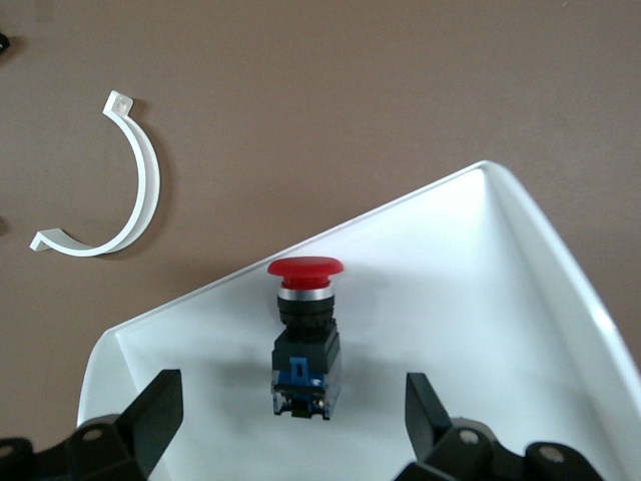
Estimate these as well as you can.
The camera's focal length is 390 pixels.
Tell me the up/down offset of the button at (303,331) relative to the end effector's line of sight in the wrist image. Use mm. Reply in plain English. It's 8 mm up.
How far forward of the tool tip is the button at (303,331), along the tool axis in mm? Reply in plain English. 43 mm forward.
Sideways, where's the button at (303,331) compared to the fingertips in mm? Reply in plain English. Close to 1 mm right.
